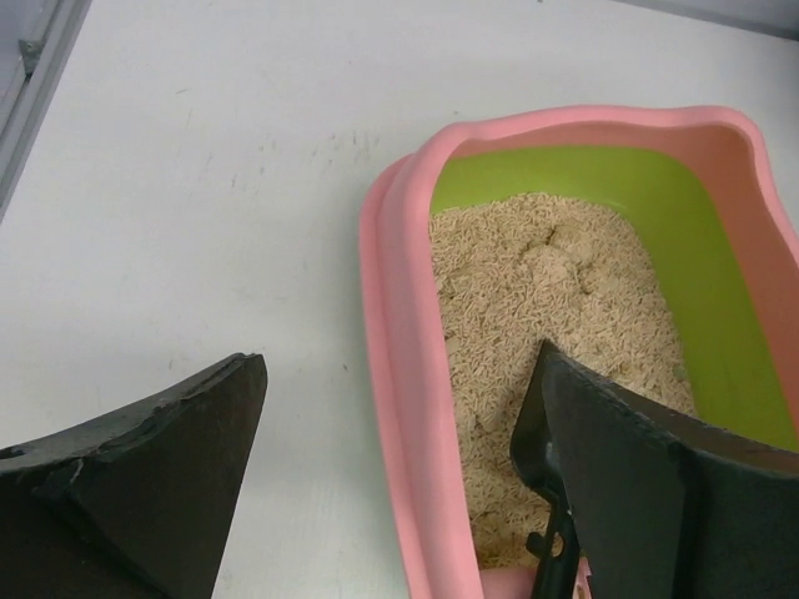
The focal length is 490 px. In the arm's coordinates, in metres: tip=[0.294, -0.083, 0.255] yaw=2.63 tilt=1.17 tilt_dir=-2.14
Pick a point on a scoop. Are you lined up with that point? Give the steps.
Scoop: at (549, 493)
Where the gripper would land, going straight down: (360, 416)
Offset right in the picture ≈ 0.110 m
Offset up in the picture ≈ -0.048 m
Picture right, in the arm's axes = (cos(yaw), sin(yaw)) = (cos(2.63), sin(2.63)) = (-0.872, 0.490)
Picture up, in the arm's axes = (-sin(yaw), cos(yaw)) = (-0.490, -0.872)
Move = offset right × picture right + offset up × picture up = 0.110 × (-0.872, 0.490) + (-0.048) × (-0.490, -0.872) = (-0.072, 0.096) m
Target = tip + move = (0.294, -0.083) + (-0.072, 0.096) = (0.222, 0.013) m
Length of the move = √((-0.072)² + 0.096²) = 0.120 m
Lined up (within 0.02 m)? 0.120 ≥ 0.02, so no
